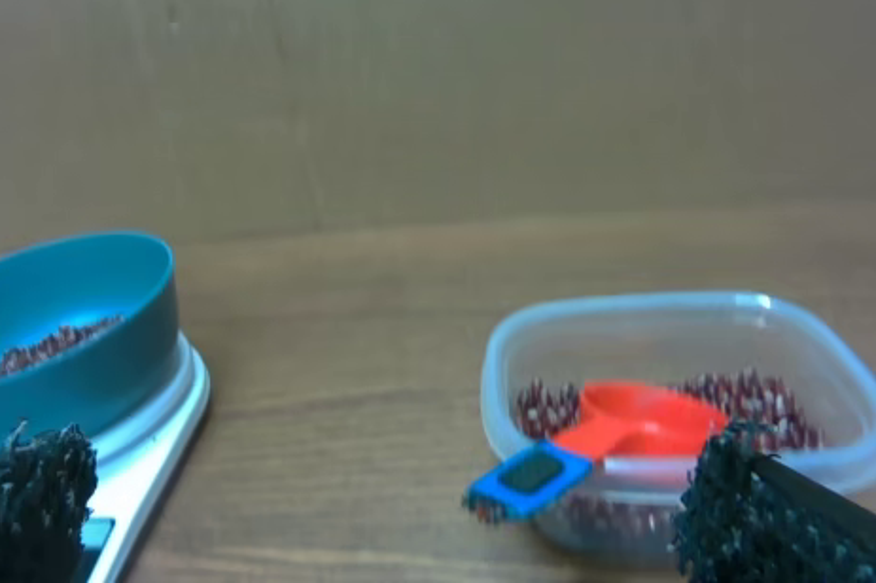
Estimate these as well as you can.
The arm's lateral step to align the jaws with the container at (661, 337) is 137mm to the right.
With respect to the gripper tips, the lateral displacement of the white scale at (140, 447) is 146mm to the left.
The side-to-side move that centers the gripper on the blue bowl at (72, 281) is 230mm to the left.
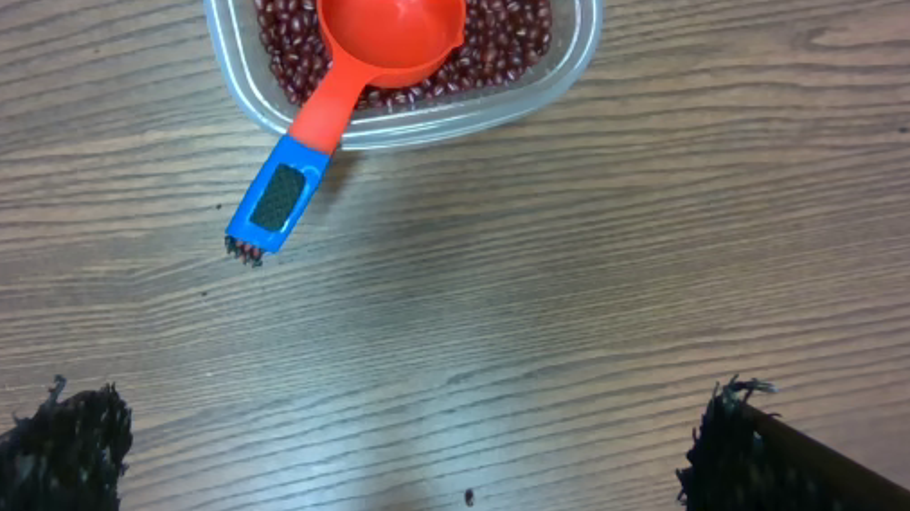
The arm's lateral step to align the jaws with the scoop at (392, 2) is 13mm to the left.
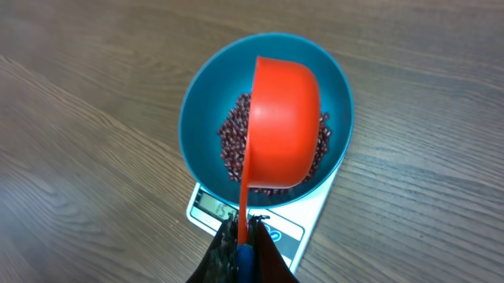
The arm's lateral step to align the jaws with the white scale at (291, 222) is 45mm to the right.
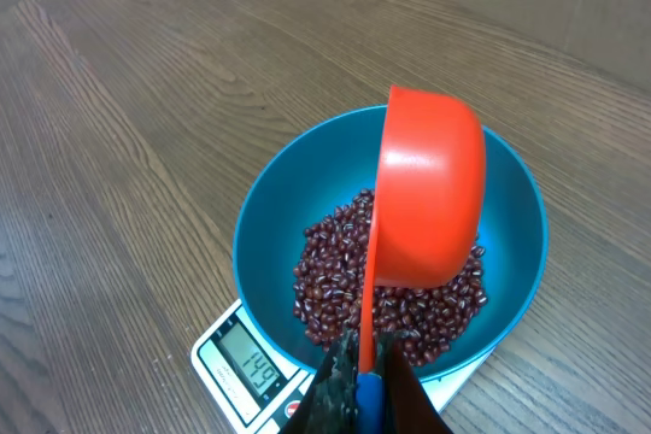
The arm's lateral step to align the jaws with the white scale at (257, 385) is 80mm to the left.
